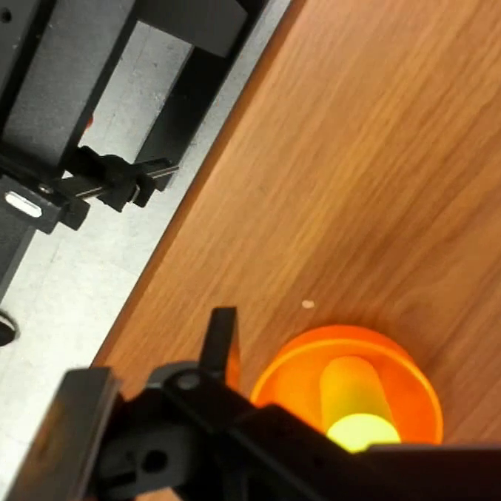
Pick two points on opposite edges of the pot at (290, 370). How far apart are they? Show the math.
Physical size ≈ 8.5 cm
Edges: (279, 349), (443, 430)
Size in the image = √((443 - 279)² + (430 - 349)²) = 183 px
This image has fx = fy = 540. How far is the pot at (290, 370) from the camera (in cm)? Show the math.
Depth = focal length × physical size / size in the image = 540 × 8.5 / 183 = 25.1 cm
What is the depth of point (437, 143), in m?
0.239
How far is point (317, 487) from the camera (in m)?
0.079
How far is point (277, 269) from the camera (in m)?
0.261
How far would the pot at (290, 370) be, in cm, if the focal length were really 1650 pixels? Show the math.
Depth = focal length × physical size / size in the image = 1650 × 8.5 / 183 = 76.6 cm
